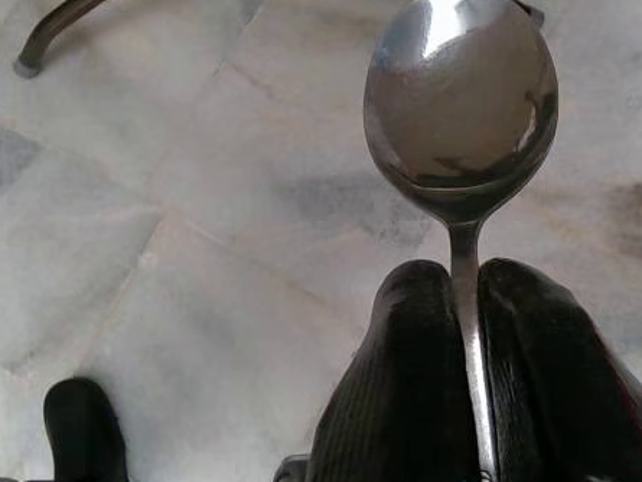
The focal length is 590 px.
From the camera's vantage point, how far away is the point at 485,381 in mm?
76

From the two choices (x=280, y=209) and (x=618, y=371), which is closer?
(x=618, y=371)

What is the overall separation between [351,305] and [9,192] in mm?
440

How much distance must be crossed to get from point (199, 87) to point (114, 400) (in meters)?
0.383

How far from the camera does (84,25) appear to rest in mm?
770

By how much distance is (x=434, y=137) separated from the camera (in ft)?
0.348

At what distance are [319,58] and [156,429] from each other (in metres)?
0.475

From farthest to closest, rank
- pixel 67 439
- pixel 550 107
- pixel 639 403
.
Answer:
1. pixel 67 439
2. pixel 550 107
3. pixel 639 403

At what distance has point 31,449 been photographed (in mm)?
681

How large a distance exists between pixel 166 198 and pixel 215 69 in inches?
6.75

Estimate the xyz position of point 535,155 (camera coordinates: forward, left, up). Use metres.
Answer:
(0.105, -0.040, 0.016)

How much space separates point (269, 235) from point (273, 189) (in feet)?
0.183

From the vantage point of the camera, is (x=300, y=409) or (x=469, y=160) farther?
(x=300, y=409)

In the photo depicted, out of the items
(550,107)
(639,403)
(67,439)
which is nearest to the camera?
(639,403)

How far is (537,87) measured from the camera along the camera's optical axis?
0.338 ft

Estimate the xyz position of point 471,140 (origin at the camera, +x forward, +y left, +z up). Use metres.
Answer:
(0.104, -0.028, 0.019)

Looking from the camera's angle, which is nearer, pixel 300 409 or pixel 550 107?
pixel 550 107

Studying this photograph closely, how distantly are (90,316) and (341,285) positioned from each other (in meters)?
0.293

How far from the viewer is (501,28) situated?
0.103 m

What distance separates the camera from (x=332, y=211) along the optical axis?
684 mm

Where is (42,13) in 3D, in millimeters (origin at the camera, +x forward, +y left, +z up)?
(783, 359, 295)

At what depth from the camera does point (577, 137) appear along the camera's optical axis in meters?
0.672

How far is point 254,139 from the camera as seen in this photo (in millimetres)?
711
